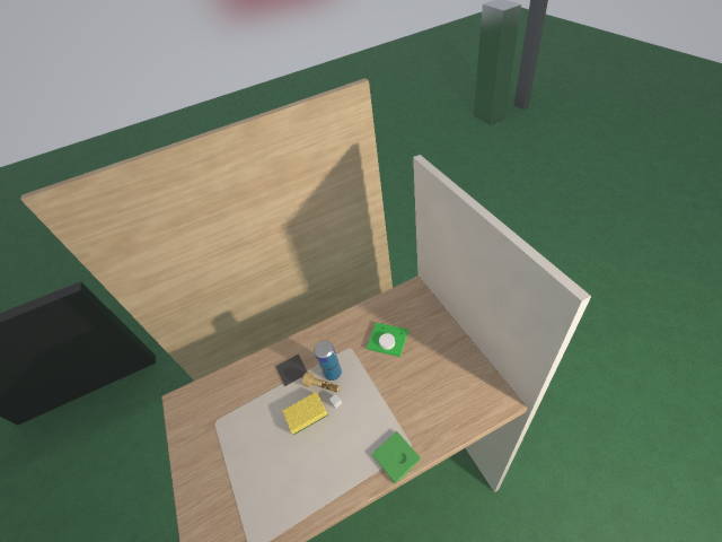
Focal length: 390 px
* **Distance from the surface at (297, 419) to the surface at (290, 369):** 164 millimeters
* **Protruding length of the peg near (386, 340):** 14 millimeters
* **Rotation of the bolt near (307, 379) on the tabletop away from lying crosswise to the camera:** 21 deg
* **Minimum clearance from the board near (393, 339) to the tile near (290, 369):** 182 millimeters
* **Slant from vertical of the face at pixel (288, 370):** 90 deg
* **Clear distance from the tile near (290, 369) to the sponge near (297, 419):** 74 millimeters
